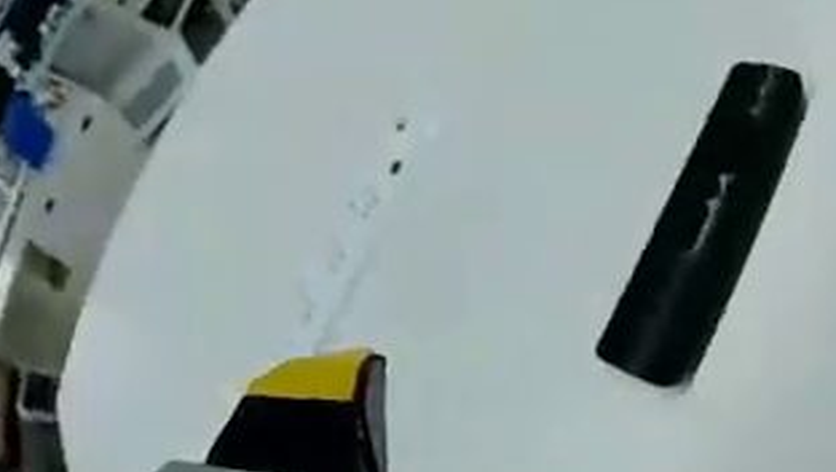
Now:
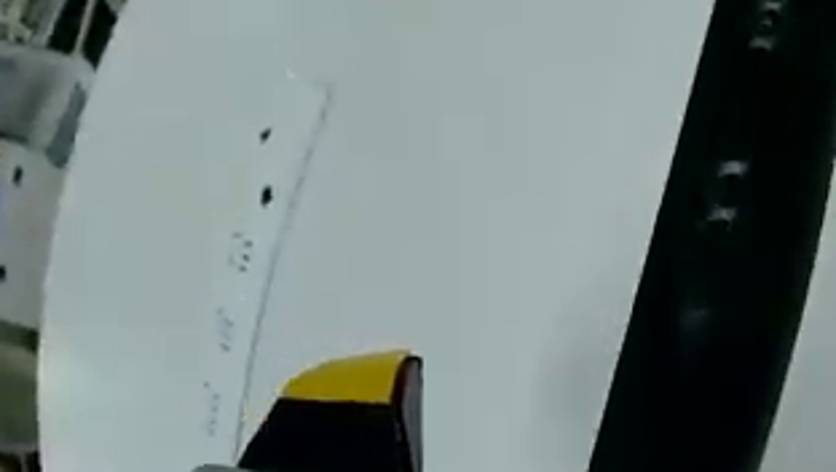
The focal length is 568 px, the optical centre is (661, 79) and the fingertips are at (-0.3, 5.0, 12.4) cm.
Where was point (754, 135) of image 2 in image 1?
[738, 160]
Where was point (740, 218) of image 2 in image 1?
[720, 207]
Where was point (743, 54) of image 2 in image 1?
[736, 115]
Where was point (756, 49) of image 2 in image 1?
[749, 113]
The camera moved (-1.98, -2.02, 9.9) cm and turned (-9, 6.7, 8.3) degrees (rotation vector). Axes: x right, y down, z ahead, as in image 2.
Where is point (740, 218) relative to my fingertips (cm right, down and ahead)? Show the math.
Match in image 1: (720, 207)
Lens distortion: small
Without the rotation = (720, 207) rotated by (9, -6.7, -8.3) degrees = (664, 111)
Parallax in y = 111 − 218 = -107 px
Pixels from centre = 111 − 79 = 32 px
Depth = (focal length × move down − pixels from centre × move ahead) / parallax = (568 × (-2.02) − 32 × 9.9) / (-107) = (-1147.36 − 316.8) / (-107) = -1464.16 / (-107) = 13.7 cm
Right of the camera = (x − centre x) × depth / focal length = (740 − 661) × 13.7 / 568 = 1.9 cm
Down from the camera = (y − centre y) × depth / focal length = (218 − 79) × 13.7 / 568 = 3.4 cm
Offset = (right, down, depth) − fingertips = (1.9, 3.4, 13.7) − (-0.3, 5.0, 12.4) = (2.2, -1.6, 1.3) cm
Between the fingers? maybe
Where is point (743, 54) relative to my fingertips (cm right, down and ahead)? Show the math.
Match in image 1: (736, 115)
Lens distortion: small
Without the rotation = (736, 115) rotated by (9, -6.7, -8.3) degrees = (667, 19)
Parallax in x = 667 − 743 = -76 px
Pixels from centre = 667 − 661 = 6 px
Depth = (focal length × move right − pixels from centre × move ahead) / parallax = (568 × (-1.98) − 6 × 9.9) / (-76) = (-1124.64 − 59.4) / (-76) = -1184.04 / (-76) = 15.6 cm
Right of the camera = (x − centre x) × depth / focal length = (743 − 661) × 15.6 / 568 = 2.3 cm
Down from the camera = (y − centre y) × depth / focal length = (54 − 79) × 15.6 / 568 = -0.7 cm
Offset = (right, down, depth) − fingertips = (2.3, -0.7, 15.6) − (-0.3, 5.0, 12.4) = (2.6, -5.7, 3.2) cm
Between the fingers? no
